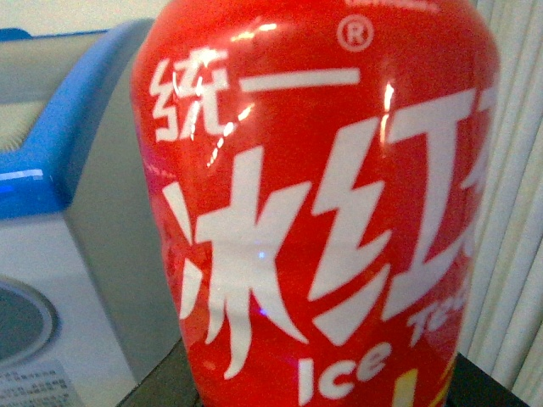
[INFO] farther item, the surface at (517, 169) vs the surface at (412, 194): the surface at (517, 169)
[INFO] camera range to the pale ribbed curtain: 417mm
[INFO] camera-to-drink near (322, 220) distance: 52mm
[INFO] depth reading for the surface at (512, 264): 429mm
